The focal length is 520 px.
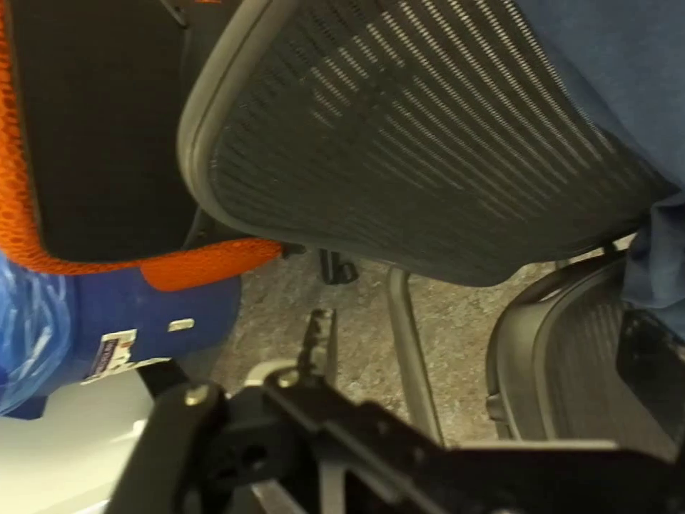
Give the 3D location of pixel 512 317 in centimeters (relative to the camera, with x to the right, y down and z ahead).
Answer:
(23.2, 8.2, 69.9)

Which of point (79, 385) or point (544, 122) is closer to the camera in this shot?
point (544, 122)

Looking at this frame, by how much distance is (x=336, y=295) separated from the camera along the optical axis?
4.919ft

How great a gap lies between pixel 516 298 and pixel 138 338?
3.677 ft

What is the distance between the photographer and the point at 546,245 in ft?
1.69

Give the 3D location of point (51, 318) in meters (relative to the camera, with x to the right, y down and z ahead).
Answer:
(-0.674, 0.144, 1.264)

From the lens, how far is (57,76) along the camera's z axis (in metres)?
0.64

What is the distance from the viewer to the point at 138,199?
0.73m

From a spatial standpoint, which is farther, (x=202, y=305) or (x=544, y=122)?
(x=202, y=305)

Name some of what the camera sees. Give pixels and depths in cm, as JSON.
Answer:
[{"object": "seat", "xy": [583, 347], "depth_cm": 66.8}]

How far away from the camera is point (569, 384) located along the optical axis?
0.66 metres

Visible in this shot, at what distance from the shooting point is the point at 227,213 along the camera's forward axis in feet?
1.28

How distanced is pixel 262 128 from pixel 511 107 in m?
0.16

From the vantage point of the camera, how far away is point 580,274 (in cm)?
68.3

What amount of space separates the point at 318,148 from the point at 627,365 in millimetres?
242

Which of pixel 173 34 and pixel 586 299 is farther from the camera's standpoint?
pixel 173 34

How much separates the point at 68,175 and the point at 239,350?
1206 millimetres

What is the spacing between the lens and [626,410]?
63.5 cm
